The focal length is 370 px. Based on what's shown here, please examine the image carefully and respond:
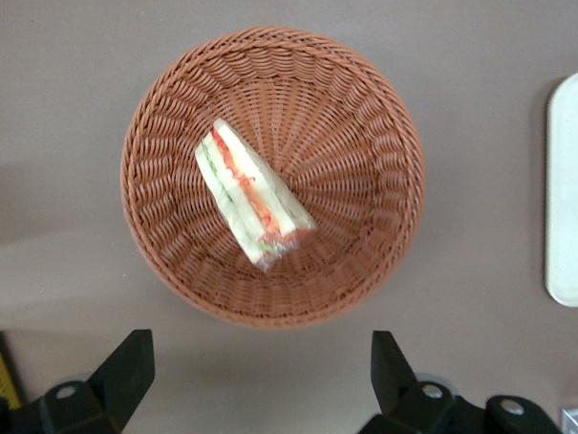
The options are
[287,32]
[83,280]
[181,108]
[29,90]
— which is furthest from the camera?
[83,280]

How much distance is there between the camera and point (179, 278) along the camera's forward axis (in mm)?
388

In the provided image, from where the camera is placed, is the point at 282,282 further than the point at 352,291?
Yes

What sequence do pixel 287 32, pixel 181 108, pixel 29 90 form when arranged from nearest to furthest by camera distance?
pixel 287 32
pixel 181 108
pixel 29 90

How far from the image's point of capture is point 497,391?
477 millimetres

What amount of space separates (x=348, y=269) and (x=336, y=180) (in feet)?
0.32

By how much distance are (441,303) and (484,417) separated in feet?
1.24

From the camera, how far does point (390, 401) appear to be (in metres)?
0.12

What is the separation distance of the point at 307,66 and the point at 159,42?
155 mm

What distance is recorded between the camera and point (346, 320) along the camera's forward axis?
0.45 metres

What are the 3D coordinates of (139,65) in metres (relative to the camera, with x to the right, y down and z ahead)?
(-0.154, -0.156, 0.381)

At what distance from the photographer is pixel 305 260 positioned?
0.42m

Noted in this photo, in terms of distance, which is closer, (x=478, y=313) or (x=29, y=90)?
(x=29, y=90)

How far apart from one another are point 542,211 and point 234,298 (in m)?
0.36

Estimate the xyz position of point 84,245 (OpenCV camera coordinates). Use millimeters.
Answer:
(-238, 33, 432)

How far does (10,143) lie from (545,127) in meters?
0.58

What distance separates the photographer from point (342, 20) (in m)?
0.37

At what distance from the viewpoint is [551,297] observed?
443 mm

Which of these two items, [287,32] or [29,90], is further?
[29,90]

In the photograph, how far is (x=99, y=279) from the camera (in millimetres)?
442

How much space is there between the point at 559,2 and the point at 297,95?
273mm

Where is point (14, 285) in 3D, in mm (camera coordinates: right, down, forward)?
(-329, 82, 445)

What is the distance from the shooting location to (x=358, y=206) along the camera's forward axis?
403mm
